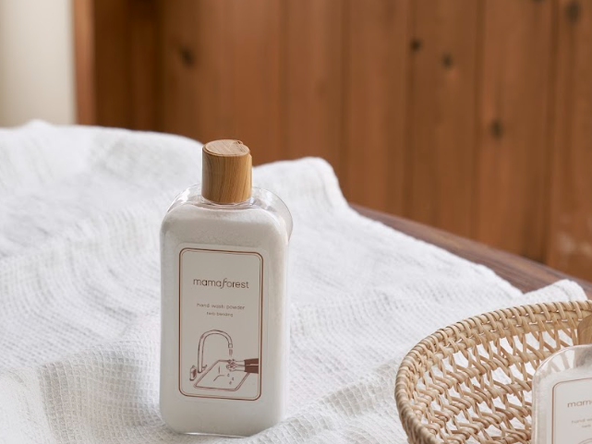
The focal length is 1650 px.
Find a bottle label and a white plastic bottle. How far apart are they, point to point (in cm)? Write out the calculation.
Bottle label: pixel (219, 322), depth ≈ 92.8 cm
White plastic bottle: pixel (223, 301), depth ≈ 92.5 cm
Gap across the image ≈ 1.2 cm
Depth gap = 92.8 - 92.5 = 0.3 cm
Total distance = √(gap across the image² + depth gap²) = √(1.2² + 0.3²) = 1.2 cm
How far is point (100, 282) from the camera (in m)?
1.16
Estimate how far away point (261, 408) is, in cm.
94.4
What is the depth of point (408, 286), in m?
1.16
